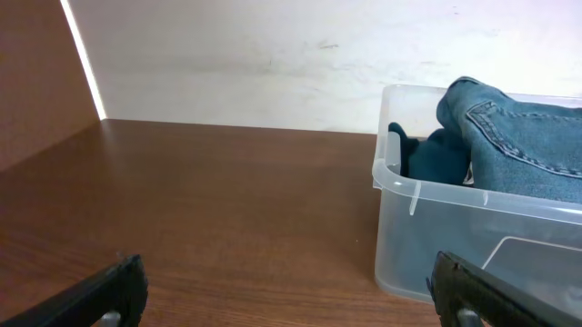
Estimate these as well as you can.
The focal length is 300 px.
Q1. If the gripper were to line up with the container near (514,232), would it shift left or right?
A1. right

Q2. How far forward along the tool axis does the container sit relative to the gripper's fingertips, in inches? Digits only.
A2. 3.6

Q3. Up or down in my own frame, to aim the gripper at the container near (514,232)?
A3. down

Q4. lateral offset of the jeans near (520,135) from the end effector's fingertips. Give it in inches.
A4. right 8.4

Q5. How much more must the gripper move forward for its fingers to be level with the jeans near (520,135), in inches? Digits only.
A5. 7.3

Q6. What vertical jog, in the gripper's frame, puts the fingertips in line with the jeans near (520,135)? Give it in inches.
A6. down 0.9

